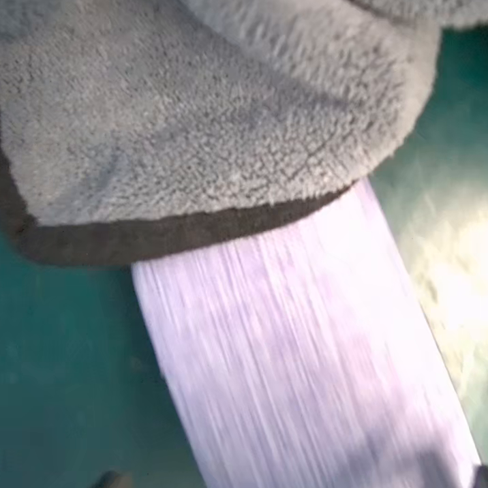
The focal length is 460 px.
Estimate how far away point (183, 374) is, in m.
0.100
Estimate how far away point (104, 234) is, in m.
0.103
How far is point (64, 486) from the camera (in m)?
0.130
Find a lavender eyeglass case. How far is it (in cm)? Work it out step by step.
Position in the image: (287, 354)
Edges: (198, 467), (447, 370)
Span in pixels = √((447 - 198)² + (467 - 370)²) = 267 px
Real span ≈ 6.0 cm
Depth = focal length × real span / span in pixels = 460 × 6.0 / 267 = 10.3 cm
